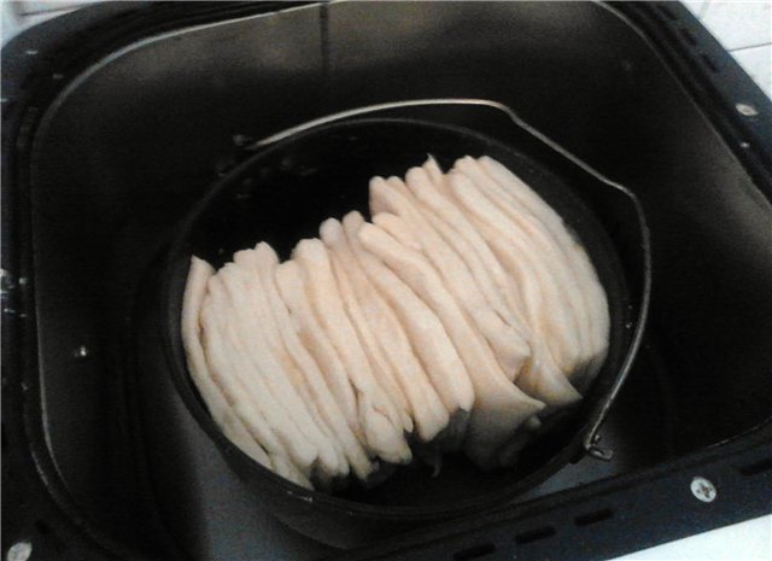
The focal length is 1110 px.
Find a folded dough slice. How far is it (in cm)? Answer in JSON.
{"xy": [467, 343], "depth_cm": 40.0}
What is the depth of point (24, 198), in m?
0.398
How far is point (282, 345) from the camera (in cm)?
40.8
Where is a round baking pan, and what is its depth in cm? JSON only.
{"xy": [334, 191], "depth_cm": 47.0}
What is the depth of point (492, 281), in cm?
41.5
